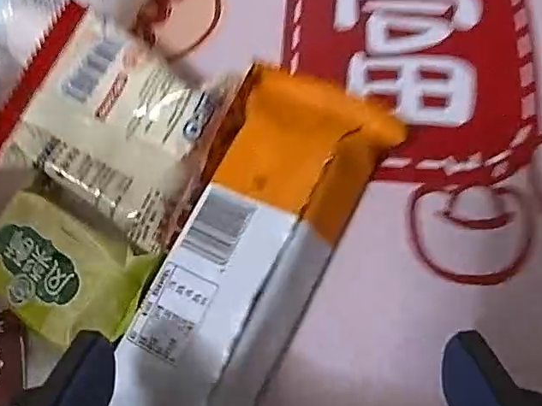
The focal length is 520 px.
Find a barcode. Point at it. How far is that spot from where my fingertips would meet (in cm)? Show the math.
Where the fingertips would meet: at (282, 340), depth ≈ 12.9 cm
Barcode: at (217, 227), depth ≈ 13.8 cm
Forward = object depth - fingertip depth = 13.8 - 12.9 = 0.9 cm
Right of the fingertips ≈ -1.7 cm
Down from the fingertips ≈ -2.8 cm
Straight-line distance = √(forward² + right² + down²) = √(0.9² + (-1.7)² + (-2.8)²) = 3.4 cm
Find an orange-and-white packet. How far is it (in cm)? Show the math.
Pixel: (212, 327)
Edges: (169, 253), (299, 319)
Size in pixels = √((299 - 169)² + (319 - 253)²) = 146 px
Real size ≈ 3.9 cm
Depth = focal length · real size / size in pixels = 520 · 3.9 / 146 = 13.9 cm
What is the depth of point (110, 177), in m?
0.153
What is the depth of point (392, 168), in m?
0.157
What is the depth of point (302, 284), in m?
0.138
